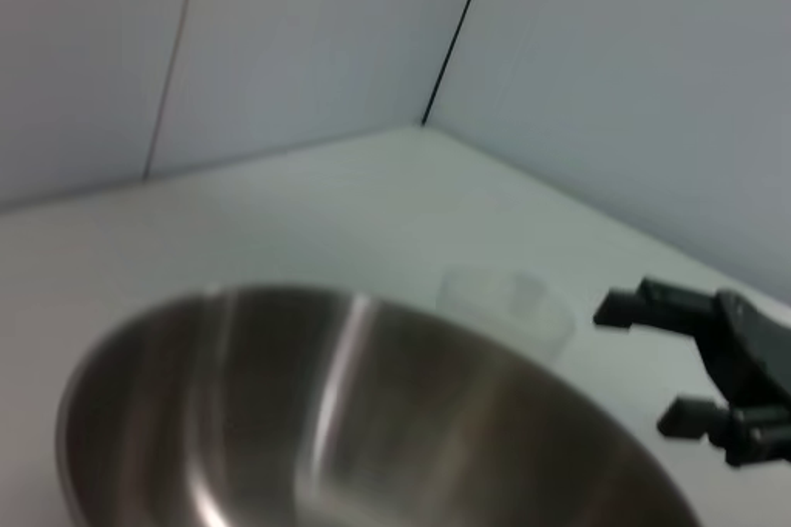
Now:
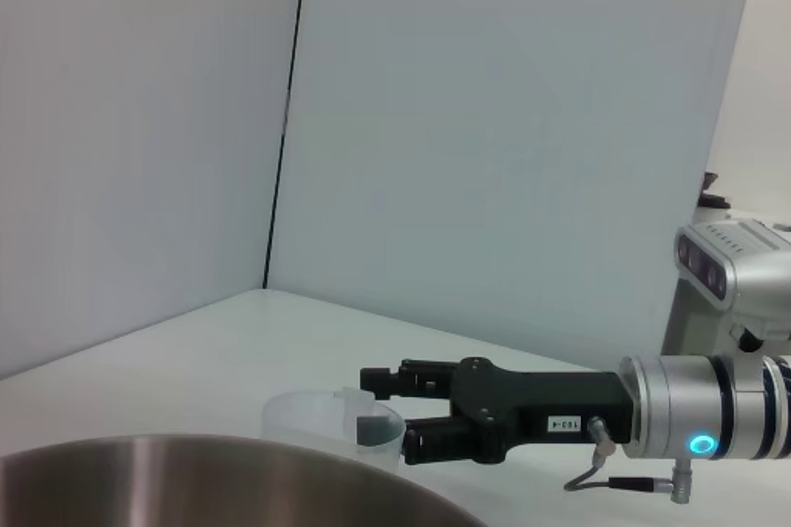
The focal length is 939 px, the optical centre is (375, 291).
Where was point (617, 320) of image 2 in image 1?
[781, 238]
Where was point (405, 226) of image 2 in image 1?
[586, 92]
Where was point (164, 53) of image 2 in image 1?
out of view
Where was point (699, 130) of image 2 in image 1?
out of view
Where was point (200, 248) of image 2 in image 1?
[378, 75]
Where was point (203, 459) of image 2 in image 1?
[405, 328]
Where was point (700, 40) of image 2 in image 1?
out of view
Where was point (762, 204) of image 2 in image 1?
out of view
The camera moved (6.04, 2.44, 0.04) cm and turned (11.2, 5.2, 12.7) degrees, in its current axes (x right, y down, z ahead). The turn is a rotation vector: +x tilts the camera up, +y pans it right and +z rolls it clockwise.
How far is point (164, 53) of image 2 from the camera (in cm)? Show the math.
In image 1: out of view, so can't triangulate
Estimated depth ≈ 71.9 cm
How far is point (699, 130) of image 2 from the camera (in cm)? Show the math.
In image 1: out of view, so can't triangulate
Estimated depth ≈ 83.9 cm
